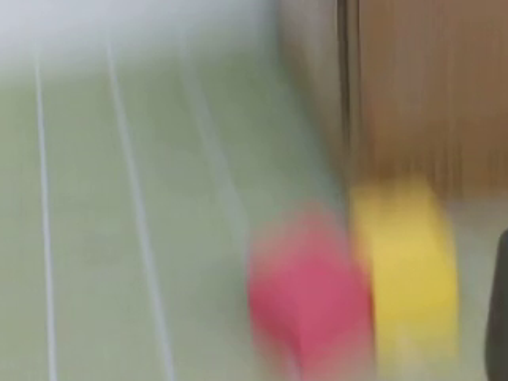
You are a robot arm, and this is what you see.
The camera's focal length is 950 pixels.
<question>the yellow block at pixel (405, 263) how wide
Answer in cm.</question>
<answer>~3.8 cm</answer>
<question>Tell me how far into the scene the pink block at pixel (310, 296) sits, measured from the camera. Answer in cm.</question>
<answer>~39.3 cm</answer>
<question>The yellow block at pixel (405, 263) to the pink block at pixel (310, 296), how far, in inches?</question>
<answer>~1.8 in</answer>
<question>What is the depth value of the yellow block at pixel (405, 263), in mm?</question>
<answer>~405 mm</answer>
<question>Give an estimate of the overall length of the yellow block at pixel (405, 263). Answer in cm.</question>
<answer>~8.6 cm</answer>
